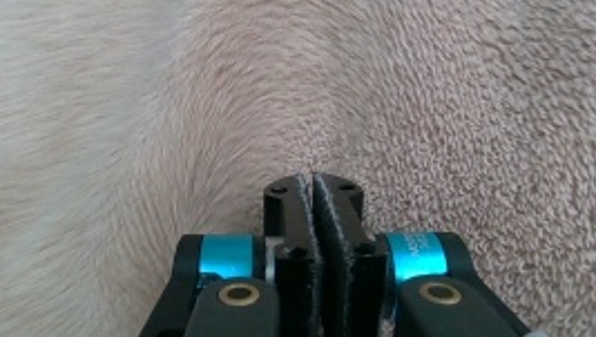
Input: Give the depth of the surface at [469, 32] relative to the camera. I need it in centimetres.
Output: 15.7 cm.
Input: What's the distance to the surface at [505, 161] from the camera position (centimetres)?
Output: 14.6 cm.
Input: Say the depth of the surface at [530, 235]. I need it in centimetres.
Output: 14.0 cm.
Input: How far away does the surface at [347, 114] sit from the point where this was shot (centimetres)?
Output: 15.5 cm.
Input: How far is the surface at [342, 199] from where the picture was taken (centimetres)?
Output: 10.0 cm.
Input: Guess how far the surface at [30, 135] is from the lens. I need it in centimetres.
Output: 15.9 cm.
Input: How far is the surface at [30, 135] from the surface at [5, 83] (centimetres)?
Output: 2.2 cm.
